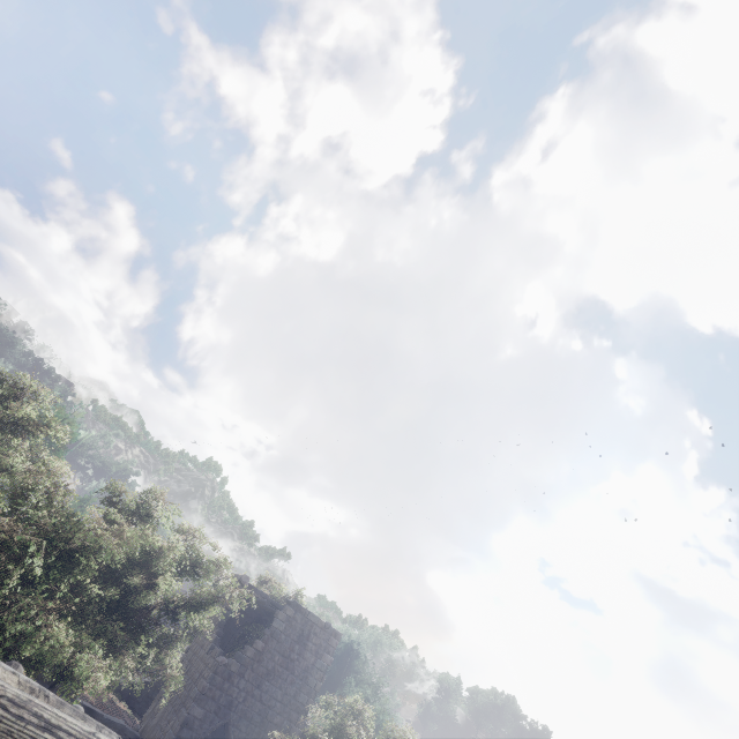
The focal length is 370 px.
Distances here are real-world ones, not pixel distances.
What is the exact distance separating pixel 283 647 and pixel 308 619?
1.87 meters

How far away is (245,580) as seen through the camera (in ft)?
79.6

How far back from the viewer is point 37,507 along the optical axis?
11016 mm

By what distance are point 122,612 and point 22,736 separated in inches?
432

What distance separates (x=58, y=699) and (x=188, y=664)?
23.1 metres

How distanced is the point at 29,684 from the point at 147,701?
3515 centimetres

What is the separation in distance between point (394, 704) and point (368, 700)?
6453 cm

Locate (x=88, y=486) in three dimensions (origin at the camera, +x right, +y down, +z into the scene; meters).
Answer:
(-49.60, 20.68, 65.19)

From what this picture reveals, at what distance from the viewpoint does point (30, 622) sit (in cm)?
757

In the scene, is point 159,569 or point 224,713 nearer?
point 159,569

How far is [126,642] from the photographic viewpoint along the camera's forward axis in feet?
37.6

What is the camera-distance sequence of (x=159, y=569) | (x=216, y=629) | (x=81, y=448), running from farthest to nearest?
1. (x=81, y=448)
2. (x=216, y=629)
3. (x=159, y=569)

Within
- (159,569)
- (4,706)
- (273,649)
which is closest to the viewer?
(4,706)

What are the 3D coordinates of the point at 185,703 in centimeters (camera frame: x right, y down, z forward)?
(-910, 1651, 1825)

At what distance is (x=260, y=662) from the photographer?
19688 mm

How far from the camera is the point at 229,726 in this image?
17984 mm

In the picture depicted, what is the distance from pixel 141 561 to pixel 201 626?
524 cm

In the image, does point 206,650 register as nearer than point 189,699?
No

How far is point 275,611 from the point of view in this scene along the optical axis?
22000mm

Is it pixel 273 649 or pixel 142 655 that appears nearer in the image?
pixel 142 655

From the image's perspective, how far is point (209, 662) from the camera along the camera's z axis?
63.8 feet

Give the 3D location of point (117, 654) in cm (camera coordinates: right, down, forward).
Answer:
(-754, 850, 1104)

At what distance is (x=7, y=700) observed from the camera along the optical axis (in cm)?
322
